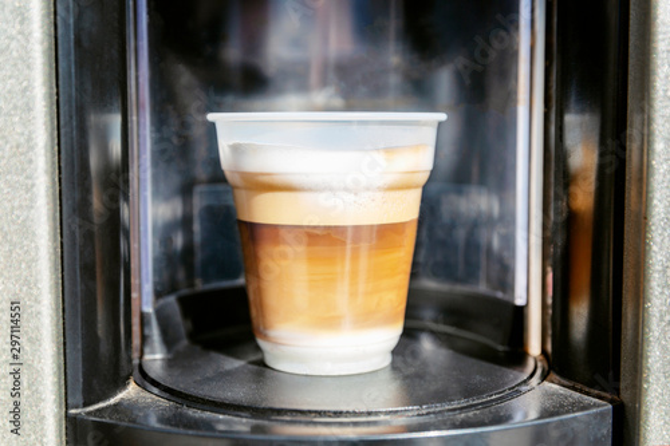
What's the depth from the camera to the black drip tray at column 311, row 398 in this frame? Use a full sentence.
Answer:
Looking through the camera, the black drip tray at column 311, row 398 is about 349 millimetres away.
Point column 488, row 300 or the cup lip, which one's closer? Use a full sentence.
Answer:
Between point column 488, row 300 and the cup lip, the nearer to the camera turns out to be the cup lip.
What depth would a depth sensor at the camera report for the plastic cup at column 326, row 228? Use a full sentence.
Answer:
Seen from the camera, the plastic cup at column 326, row 228 lies at a depth of 361 millimetres.
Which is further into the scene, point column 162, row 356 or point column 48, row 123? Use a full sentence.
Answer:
Seen from the camera, of point column 162, row 356 and point column 48, row 123 the further one is point column 162, row 356.
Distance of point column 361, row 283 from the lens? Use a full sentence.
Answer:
From the look of it, point column 361, row 283 is 370 millimetres from the camera.
